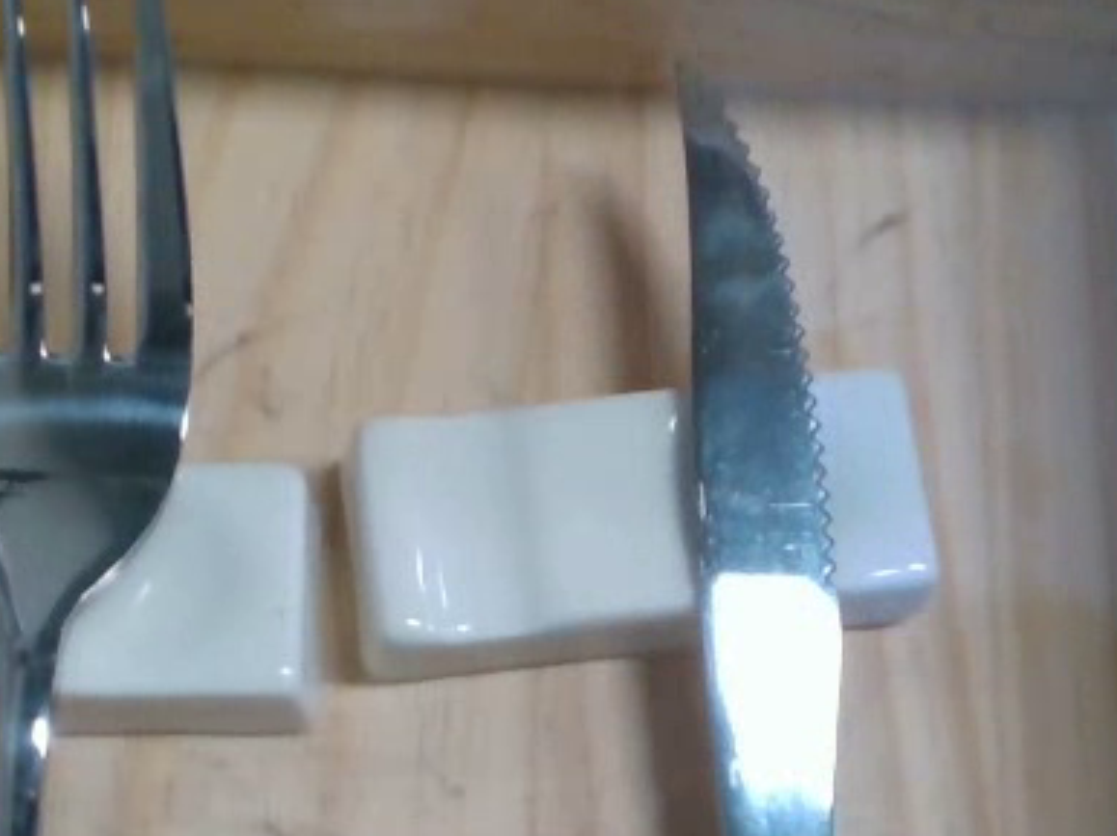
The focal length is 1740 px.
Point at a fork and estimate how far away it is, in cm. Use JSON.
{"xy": [47, 415], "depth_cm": 21.9}
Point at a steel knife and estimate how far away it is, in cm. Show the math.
Location: (753, 562)
Opposite edges: (705, 667), (841, 655)
Span in pixels = √((841 − 705)² + (667 − 655)²) = 137 px
Actual span ≈ 1.8 cm
Depth = focal length × actual span ÷ span in pixels = 1740 × 1.8 ÷ 137 = 22.9 cm
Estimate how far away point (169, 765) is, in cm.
23.2
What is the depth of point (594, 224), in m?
0.26
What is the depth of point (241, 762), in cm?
23.2
